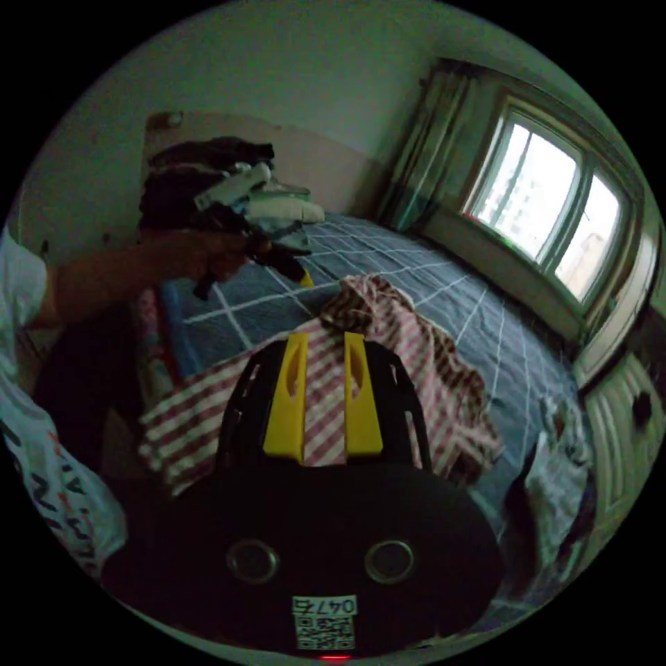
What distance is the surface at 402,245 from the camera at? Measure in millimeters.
The surface at 402,245 sits about 1169mm away.
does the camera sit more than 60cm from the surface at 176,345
No.
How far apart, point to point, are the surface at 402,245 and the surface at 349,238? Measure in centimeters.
About 45.6cm apart.
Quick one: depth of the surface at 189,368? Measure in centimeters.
The surface at 189,368 sits about 24.9cm away.
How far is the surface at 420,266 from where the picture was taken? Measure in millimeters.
957mm or so.
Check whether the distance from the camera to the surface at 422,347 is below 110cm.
Yes.
